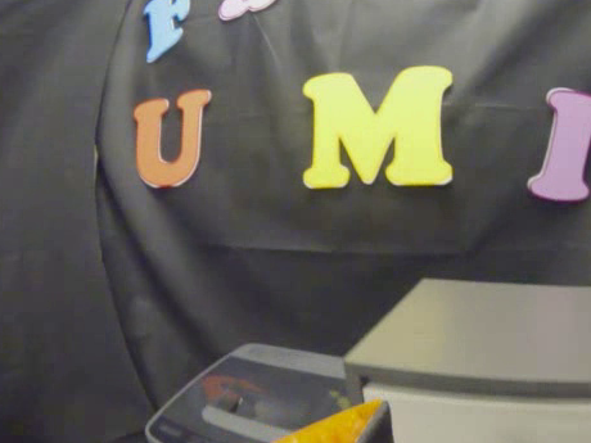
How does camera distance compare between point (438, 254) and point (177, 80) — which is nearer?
point (438, 254)

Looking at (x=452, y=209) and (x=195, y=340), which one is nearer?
(x=452, y=209)

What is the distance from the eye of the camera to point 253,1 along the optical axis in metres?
1.110

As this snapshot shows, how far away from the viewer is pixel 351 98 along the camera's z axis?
3.154ft

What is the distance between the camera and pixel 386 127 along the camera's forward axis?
3.030ft

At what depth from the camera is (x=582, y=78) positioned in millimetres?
703

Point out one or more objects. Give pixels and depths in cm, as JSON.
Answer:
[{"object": "small grey washing machine", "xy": [239, 408], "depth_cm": 62.5}]

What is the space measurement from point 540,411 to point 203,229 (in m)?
1.068

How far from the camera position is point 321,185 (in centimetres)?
101.3

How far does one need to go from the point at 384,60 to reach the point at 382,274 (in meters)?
0.589

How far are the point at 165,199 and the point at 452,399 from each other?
115.0 centimetres

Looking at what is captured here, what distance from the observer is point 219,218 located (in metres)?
1.179

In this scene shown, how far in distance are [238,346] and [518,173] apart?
3.160ft

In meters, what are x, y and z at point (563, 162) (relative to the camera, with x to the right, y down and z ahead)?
(0.564, -0.159, 0.749)

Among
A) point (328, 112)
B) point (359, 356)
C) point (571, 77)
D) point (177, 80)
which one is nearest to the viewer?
point (359, 356)

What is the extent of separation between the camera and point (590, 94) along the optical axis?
699mm

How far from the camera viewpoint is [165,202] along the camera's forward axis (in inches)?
50.22

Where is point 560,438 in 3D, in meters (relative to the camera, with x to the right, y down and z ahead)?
(0.199, 0.217, 0.250)
